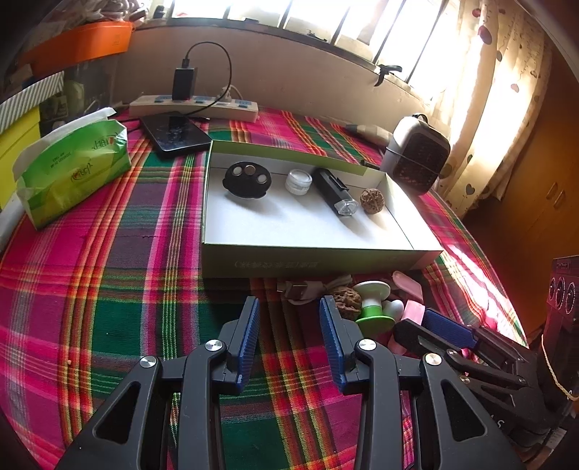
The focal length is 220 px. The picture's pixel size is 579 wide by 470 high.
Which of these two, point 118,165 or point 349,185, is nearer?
point 118,165

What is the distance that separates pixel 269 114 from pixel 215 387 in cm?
50.9

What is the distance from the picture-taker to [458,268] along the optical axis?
266 mm

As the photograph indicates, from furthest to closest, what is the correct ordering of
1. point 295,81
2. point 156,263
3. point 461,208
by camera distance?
point 461,208, point 295,81, point 156,263

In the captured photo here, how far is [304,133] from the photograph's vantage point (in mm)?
406

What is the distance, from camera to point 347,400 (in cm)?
11.8

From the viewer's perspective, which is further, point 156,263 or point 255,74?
point 255,74

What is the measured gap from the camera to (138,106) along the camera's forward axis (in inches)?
10.95

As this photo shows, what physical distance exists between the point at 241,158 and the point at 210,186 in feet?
0.169

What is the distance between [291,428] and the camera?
0.099 meters

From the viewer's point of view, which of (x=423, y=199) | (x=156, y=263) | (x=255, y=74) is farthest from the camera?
(x=255, y=74)

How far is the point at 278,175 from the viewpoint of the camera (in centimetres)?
25.6

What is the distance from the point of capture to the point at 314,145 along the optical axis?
1.226 ft

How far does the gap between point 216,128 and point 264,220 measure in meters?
0.218

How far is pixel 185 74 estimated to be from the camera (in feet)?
0.918

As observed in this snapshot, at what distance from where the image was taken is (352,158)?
0.392 metres

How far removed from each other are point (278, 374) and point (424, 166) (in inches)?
14.79

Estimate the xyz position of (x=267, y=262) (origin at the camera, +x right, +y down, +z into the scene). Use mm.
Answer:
(-14, 11, 147)

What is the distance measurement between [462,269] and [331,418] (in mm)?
300

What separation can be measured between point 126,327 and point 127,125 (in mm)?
346

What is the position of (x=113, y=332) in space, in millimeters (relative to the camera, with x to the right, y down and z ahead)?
(-110, 54, 100)

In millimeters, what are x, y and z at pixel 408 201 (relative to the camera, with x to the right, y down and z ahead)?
(154, -57, 255)

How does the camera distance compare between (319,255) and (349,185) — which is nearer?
(319,255)
